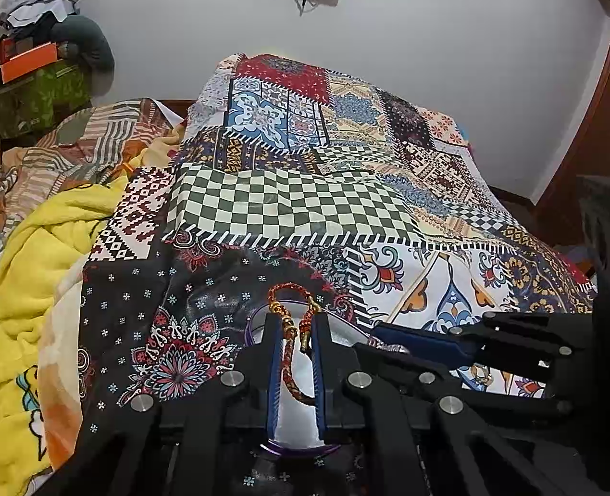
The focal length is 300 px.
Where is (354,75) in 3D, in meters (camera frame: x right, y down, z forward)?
(0.253, -0.870, 1.304)

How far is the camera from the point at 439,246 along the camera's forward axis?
0.293 meters

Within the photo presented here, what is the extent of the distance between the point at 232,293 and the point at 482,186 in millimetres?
698

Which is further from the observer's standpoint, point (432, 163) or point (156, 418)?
point (432, 163)

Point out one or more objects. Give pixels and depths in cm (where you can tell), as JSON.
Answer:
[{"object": "yellow blanket", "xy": [44, 250]}, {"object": "patchwork bedspread", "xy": [290, 197], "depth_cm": 30.9}, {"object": "heart-shaped box", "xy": [294, 450], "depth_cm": 12.2}]

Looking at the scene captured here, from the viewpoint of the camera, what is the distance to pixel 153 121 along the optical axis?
76.6cm

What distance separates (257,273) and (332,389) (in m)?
0.170

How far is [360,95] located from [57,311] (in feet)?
2.544

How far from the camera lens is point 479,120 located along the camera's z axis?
146.9 centimetres

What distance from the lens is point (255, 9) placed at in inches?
40.14

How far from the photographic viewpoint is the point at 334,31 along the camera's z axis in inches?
44.38

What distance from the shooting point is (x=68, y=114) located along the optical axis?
0.743 meters

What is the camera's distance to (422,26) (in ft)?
3.547

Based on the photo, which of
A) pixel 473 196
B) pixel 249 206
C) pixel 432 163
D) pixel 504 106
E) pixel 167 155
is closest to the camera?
pixel 249 206

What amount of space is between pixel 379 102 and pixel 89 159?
80.1 cm

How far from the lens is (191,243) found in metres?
0.228

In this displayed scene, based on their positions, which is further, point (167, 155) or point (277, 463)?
point (167, 155)

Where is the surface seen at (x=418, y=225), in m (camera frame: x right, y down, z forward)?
(0.126, -0.025, 0.312)
